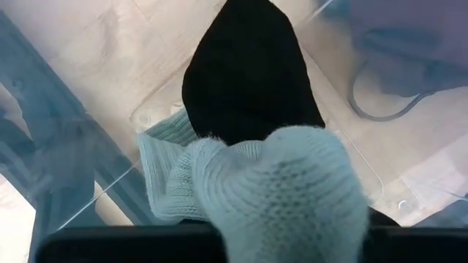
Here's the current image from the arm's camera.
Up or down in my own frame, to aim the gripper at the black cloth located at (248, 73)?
up

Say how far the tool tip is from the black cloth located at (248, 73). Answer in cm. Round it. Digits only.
5

